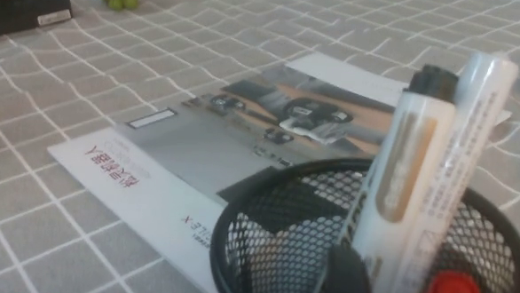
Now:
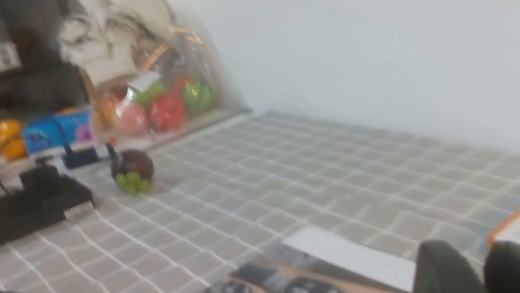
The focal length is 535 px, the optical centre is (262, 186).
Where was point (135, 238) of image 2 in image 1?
[115, 49]
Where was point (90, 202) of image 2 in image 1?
[67, 12]
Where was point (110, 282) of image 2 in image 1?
[82, 85]
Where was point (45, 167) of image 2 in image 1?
out of view
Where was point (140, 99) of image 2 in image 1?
out of view
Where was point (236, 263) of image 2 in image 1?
[230, 80]
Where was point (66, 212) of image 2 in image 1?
[39, 18]
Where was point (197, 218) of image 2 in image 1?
[189, 38]
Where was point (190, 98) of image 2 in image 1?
out of view
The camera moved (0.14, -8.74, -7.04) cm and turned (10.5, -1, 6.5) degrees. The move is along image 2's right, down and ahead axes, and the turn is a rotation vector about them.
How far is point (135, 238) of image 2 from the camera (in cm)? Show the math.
In image 1: (115, 49)
Lens distortion: small
Corrected for the turn = (115, 49) rotated by (-10.5, 1, -6.5) degrees = (120, 166)
Disparity in y = 166 - 238 = -72 px
Pixels from centre = 166 - 186 = -20 px
Depth = (focal length * move down - pixels from centre * move ahead) / disparity = (535 * (-8.74) - (-20) * (-7.04)) / (-72) = (-4675.9 - 140.8) / (-72) = -4816.7 / (-72) = 66.9 cm
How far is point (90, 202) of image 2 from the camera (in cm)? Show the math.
In image 1: (67, 12)
Lens distortion: small
Corrected for the turn = (67, 12) rotated by (-10.5, 1, -6.5) degrees = (72, 137)
Disparity in y = 137 - 202 = -65 px
Pixels from centre = 137 - 186 = -49 px
Depth = (focal length * move down - pixels from centre * move ahead) / disparity = (535 * (-8.74) - (-49) * (-7.04)) / (-65) = (-4675.9 - 344.96) / (-65) = -5020.86 / (-65) = 77.2 cm
